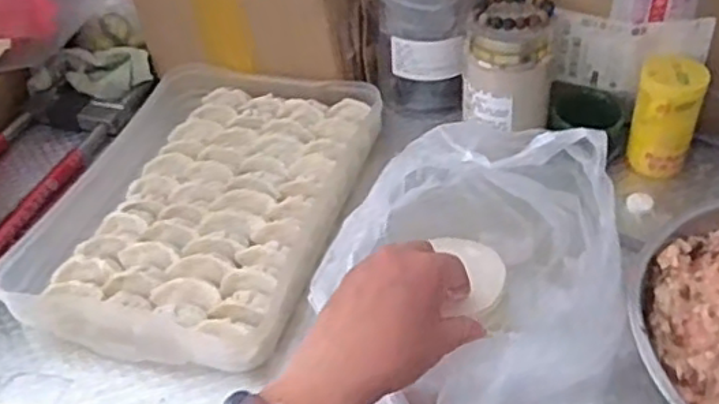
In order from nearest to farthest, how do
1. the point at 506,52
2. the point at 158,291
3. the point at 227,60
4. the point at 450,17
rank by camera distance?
the point at 158,291 < the point at 506,52 < the point at 450,17 < the point at 227,60

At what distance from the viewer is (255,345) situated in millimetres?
510

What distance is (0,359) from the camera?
1.808 ft

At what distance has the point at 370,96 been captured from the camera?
696 mm

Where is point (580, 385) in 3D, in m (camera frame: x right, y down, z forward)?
(0.138, 0.114, 0.476)

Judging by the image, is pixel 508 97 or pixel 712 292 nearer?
pixel 712 292

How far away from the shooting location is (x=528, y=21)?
58.8 centimetres

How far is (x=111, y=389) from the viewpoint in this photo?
1.717 ft

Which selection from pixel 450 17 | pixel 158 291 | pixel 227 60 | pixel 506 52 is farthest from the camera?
pixel 227 60

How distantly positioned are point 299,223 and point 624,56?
30.2cm

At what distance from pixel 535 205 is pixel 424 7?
0.22 m

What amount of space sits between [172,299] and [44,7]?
1.174ft

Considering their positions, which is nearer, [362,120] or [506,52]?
[506,52]

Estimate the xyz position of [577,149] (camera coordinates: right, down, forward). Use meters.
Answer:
(0.140, -0.034, 0.489)

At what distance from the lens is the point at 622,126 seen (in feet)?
2.14

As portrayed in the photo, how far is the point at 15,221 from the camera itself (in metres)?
0.64

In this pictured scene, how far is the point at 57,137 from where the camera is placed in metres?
0.75

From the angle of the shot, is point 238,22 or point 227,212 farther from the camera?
point 238,22

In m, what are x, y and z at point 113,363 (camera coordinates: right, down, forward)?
(-0.173, 0.114, 0.537)

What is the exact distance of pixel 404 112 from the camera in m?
0.74

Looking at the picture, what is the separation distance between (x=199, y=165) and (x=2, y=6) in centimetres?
26.0

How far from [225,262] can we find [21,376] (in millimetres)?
162

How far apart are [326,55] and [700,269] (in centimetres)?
38.3
